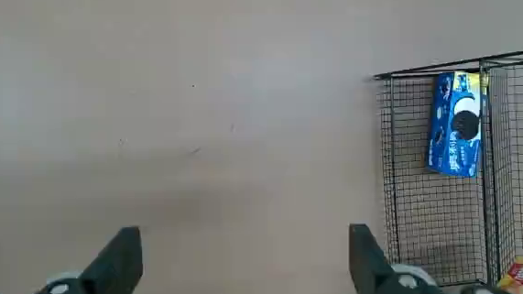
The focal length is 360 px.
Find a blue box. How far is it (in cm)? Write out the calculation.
Position in the image: (454, 139)
Edge pixels: (451, 174), (461, 71)
Span in pixels = √((461 − 451)² + (174 − 71)²) = 103 px
Actual span ≈ 17.3 cm
Distance from the camera = focal length × actual span ÷ span in pixels = 360 × 17.3 ÷ 103 = 60.5 cm
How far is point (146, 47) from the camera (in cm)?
60.8
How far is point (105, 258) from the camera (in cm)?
11.4
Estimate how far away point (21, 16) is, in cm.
59.1
